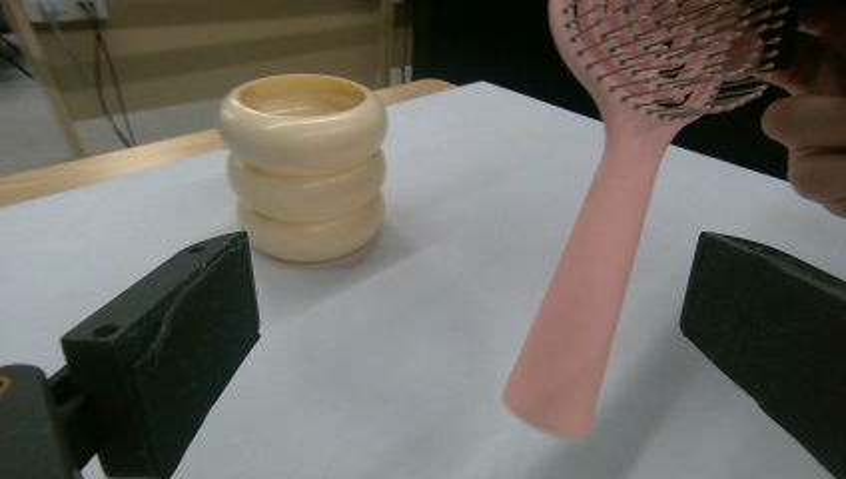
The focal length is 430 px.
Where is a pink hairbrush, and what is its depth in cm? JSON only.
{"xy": [665, 56], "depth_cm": 13.6}
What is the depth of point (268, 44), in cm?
147.2
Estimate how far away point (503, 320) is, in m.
0.263
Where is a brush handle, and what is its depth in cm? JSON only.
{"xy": [609, 246], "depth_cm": 14.1}
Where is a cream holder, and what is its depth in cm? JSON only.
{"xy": [300, 122], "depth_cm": 23.7}
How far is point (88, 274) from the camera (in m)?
0.270
